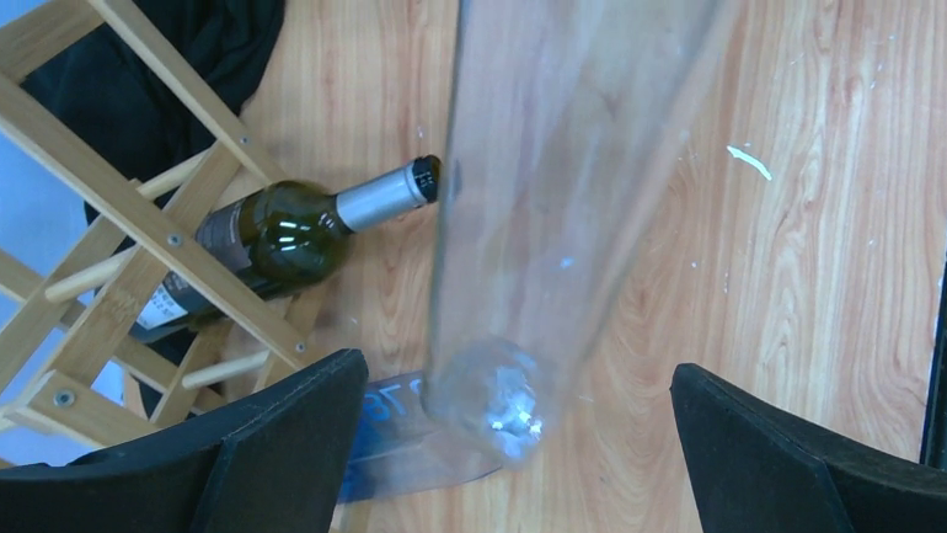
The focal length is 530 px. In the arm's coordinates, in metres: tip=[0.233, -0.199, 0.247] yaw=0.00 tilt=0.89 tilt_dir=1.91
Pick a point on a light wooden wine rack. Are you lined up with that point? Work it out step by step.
Light wooden wine rack: at (59, 406)
Spot straight below the gripper: (649, 313)
Gap right in the image ≈ -0.211 m
Gap up in the image ≈ -0.036 m
Image right, in the arm's axes = (cos(yaw), sin(yaw)) = (cos(0.00), sin(0.00)) = (1.000, 0.000)
Image up, in the arm's axes = (-sin(yaw), cos(yaw)) = (0.000, 1.000)
Move = gap right × image right + gap up × image up = -0.211 × (1.000, 0.000) + (-0.036) × (0.000, 1.000) = (-0.211, -0.036) m
New position = tip + move = (0.233, -0.199) + (-0.211, -0.036) = (0.022, -0.235) m
Distance to move = √((-0.211)² + (-0.036)²) = 0.214 m
Lined up (within 0.02 m)? 0.214 ≥ 0.02, so no
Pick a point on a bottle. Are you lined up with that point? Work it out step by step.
Bottle: at (277, 236)
Spot straight below the gripper: (649, 313)
Gap right in the image ≈ -0.220 m
Gap up in the image ≈ 0.046 m
Image right, in the arm's axes = (cos(yaw), sin(yaw)) = (cos(0.00), sin(0.00)) = (1.000, 0.000)
Image up, in the arm's axes = (-sin(yaw), cos(yaw)) = (0.000, 1.000)
Move = gap right × image right + gap up × image up = -0.220 × (1.000, 0.000) + 0.046 × (0.000, 1.000) = (-0.220, 0.046) m
New position = tip + move = (0.233, -0.199) + (-0.220, 0.046) = (0.013, -0.153) m
Distance to move = √((-0.220)² + 0.046²) = 0.225 m
Lined up (within 0.02 m)? 0.225 ≥ 0.02, so no
